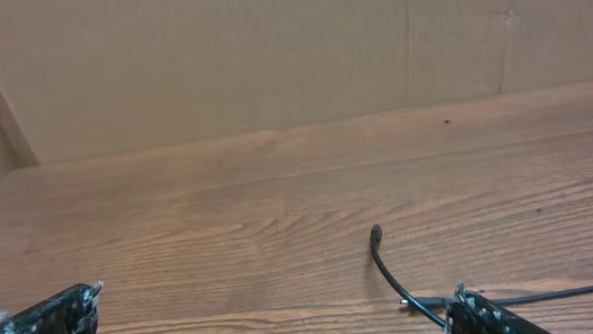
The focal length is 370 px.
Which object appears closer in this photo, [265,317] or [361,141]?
[265,317]

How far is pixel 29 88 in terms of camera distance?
0.586 m

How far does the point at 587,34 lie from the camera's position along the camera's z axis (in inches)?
22.30

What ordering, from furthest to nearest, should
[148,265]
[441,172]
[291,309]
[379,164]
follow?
[379,164] → [441,172] → [148,265] → [291,309]

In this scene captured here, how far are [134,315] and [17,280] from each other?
0.170 metres

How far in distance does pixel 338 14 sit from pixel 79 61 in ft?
1.346

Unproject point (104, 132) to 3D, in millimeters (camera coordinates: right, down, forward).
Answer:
(-337, -60, 626)

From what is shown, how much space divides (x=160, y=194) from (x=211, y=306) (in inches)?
8.94

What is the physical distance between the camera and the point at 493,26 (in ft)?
1.830

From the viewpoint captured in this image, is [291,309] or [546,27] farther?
[546,27]

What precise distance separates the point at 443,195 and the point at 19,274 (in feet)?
1.537

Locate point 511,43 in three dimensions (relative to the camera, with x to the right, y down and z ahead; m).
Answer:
(0.324, -0.186, 0.570)

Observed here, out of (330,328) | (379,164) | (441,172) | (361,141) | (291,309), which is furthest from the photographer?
(361,141)

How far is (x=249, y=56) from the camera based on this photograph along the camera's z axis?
22.44 inches

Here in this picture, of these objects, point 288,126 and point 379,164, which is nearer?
point 379,164

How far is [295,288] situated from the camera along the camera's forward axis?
0.312 m

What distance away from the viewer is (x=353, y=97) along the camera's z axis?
1.984 ft

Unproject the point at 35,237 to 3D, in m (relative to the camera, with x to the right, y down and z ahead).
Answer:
(-0.331, 0.089, 0.443)

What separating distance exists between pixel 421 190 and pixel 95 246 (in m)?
0.374

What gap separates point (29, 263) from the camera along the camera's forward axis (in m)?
0.396

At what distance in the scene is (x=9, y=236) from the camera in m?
0.452

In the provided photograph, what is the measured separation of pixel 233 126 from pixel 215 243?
11.27 inches

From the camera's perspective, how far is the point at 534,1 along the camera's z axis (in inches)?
21.36
